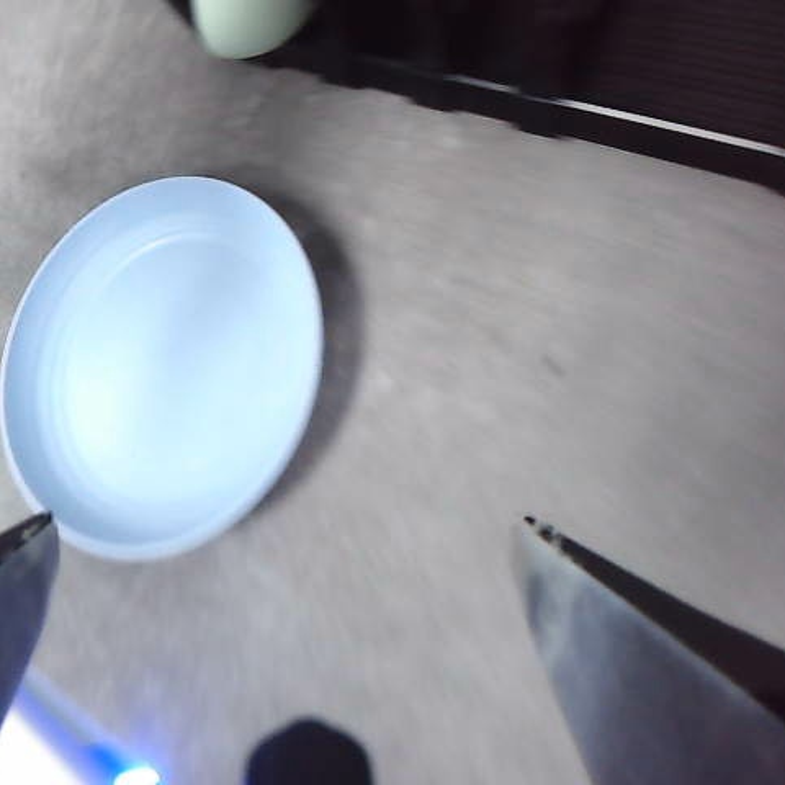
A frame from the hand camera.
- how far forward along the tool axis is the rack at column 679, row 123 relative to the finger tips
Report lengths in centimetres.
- 19.8 centimetres
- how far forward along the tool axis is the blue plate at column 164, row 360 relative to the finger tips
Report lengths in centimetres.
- 26.3 centimetres
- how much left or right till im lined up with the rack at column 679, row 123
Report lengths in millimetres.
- 152 millimetres to the right
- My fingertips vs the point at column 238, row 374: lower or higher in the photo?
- lower
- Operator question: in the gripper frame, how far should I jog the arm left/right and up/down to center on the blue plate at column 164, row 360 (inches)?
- 2.9 inches to the left, then 2.3 inches down
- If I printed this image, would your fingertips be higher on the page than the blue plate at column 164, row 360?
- no
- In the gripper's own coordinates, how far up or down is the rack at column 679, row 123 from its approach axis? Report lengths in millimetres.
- 65 millimetres up
